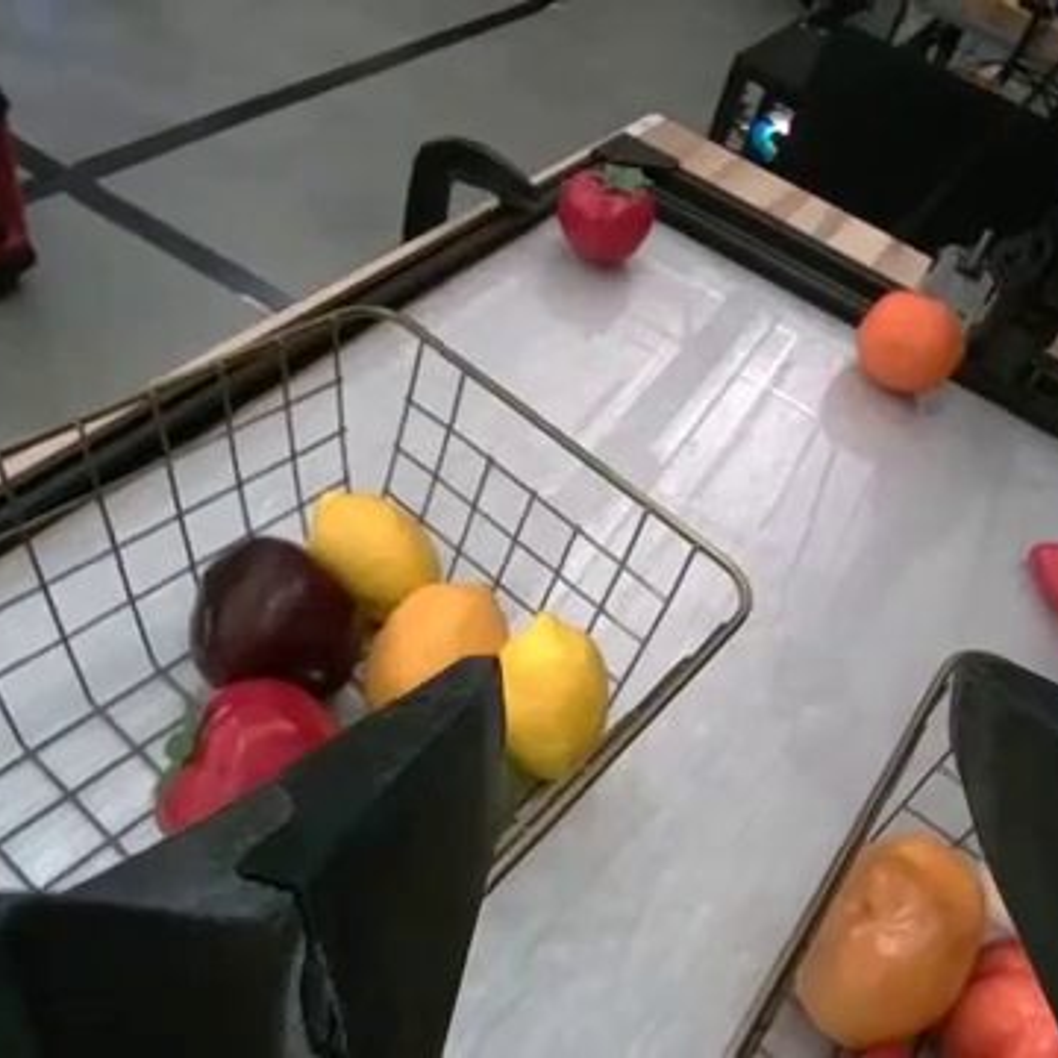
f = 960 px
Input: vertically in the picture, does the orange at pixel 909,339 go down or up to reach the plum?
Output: Down.
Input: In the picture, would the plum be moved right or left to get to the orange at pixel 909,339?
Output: Right.
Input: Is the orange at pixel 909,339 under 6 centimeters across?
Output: No.
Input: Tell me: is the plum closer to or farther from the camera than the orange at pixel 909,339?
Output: Closer.
